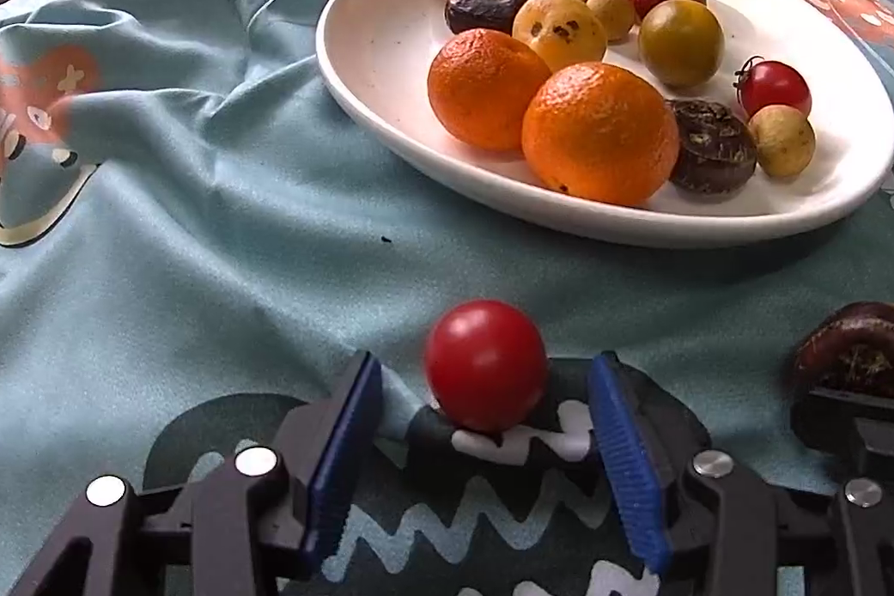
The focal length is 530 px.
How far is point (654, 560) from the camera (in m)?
0.065
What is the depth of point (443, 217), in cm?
16.2
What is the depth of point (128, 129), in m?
0.186
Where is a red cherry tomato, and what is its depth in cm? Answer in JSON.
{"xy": [484, 355], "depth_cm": 11.4}
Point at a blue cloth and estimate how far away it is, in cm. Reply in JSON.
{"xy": [127, 215], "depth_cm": 15.6}
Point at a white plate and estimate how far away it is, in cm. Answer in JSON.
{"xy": [380, 33], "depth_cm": 22.9}
